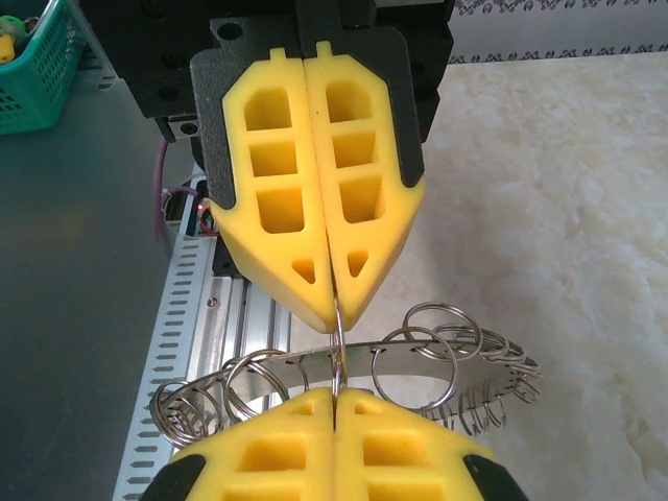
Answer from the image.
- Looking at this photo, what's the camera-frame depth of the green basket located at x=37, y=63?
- The depth is 50.3 centimeters.
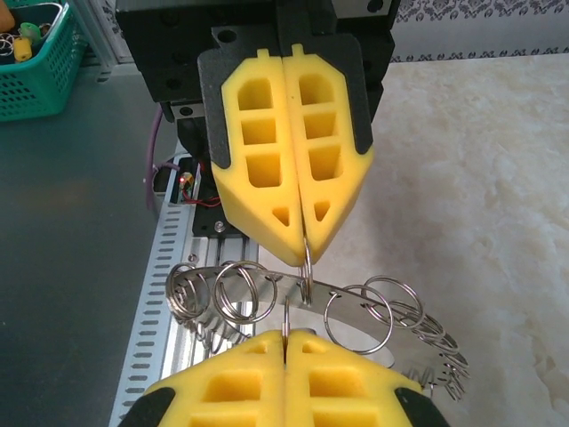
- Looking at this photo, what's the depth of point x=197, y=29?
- The depth is 11.9 centimeters.
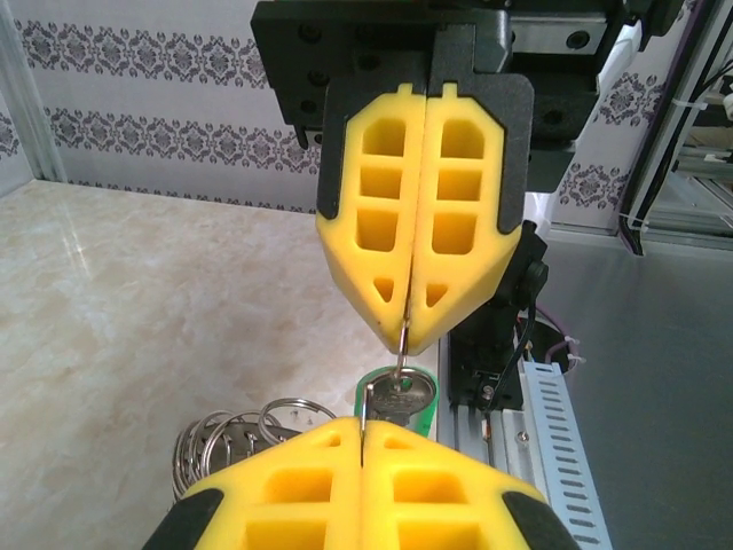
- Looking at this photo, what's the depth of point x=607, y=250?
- The depth is 68.4 centimeters.
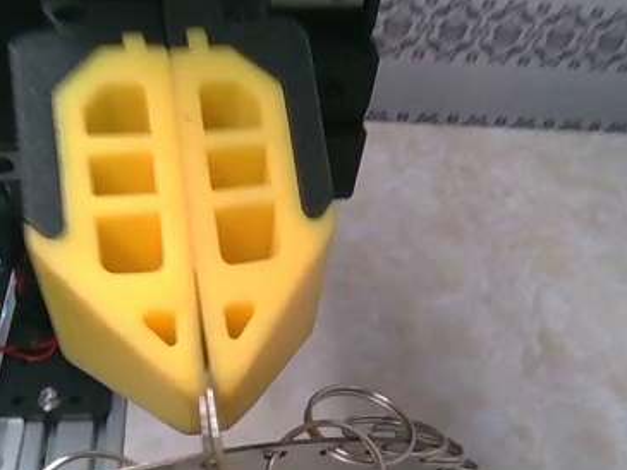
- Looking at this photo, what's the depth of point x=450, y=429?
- The depth is 44.0 centimeters.
